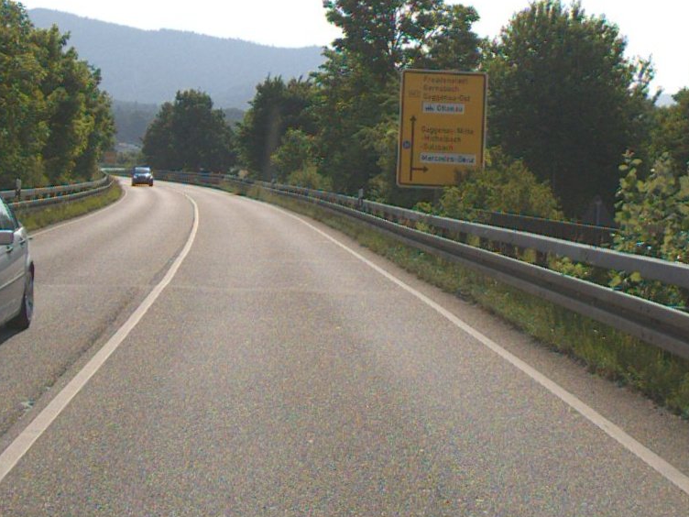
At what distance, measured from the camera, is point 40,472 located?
774 cm

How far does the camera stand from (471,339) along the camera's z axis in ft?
47.4

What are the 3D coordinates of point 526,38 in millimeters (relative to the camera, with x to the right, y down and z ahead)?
(8715, -10050, 70717)

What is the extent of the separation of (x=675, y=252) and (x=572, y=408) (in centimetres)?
261

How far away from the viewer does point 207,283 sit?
21.4 m

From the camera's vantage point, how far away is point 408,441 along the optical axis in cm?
882

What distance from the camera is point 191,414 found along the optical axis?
9.60 metres

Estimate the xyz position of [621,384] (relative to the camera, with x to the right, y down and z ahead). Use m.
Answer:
(2.10, 0.91, 11.35)

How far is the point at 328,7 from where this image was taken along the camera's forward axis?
61.0m

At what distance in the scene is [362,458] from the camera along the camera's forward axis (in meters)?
8.23

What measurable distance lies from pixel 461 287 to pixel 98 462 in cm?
1215

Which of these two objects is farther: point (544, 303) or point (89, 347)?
point (544, 303)

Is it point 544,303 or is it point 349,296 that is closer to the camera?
point 544,303

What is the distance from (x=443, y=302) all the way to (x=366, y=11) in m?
39.0

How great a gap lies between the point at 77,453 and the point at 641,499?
10.1ft

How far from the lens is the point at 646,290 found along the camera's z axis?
12036mm

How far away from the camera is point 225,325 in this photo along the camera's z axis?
1555 centimetres

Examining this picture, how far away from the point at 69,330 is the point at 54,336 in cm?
69

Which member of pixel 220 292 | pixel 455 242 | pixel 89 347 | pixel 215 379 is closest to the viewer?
pixel 215 379

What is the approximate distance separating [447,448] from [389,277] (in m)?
15.3

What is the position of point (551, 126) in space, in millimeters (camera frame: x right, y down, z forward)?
(9706, -5903, 69609)

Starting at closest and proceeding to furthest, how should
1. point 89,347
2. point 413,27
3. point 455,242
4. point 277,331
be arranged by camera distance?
point 89,347 → point 277,331 → point 455,242 → point 413,27

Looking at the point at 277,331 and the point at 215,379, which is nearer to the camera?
the point at 215,379
